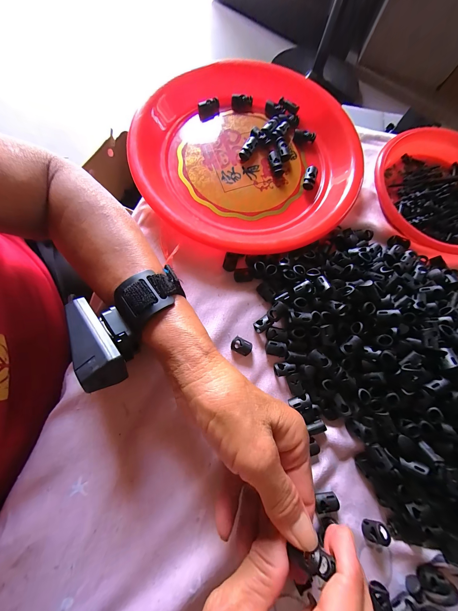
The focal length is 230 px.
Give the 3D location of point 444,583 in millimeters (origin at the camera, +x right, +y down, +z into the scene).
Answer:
(172, 223, 182)

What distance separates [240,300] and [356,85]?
1373 mm

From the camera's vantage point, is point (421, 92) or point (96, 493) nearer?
point (96, 493)

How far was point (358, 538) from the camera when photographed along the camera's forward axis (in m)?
0.192

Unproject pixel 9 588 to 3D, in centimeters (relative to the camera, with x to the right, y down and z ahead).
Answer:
(-16.0, 20.6, 16.6)

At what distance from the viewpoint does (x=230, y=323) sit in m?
0.231

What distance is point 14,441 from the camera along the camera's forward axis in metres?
0.208

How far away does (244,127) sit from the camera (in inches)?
11.47

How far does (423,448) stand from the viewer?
0.186 metres

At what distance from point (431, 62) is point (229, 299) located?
1.469m

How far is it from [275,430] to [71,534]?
0.604 feet

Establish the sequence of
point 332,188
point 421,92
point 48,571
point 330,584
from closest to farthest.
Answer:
1. point 330,584
2. point 48,571
3. point 332,188
4. point 421,92

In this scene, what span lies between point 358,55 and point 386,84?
0.178 meters

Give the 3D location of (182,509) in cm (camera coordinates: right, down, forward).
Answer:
(-3.9, 16.9, 18.9)

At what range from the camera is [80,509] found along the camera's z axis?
18.3 cm

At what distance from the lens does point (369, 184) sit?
283 millimetres

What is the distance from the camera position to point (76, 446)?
0.630 ft

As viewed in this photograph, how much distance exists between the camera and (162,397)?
20.9cm

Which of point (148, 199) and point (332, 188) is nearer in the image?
point (148, 199)

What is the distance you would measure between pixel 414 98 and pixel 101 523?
167.6cm

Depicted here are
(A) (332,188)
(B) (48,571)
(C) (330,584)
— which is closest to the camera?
(C) (330,584)

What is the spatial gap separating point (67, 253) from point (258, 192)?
20.8 centimetres

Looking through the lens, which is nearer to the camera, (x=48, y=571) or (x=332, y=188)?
(x=48, y=571)
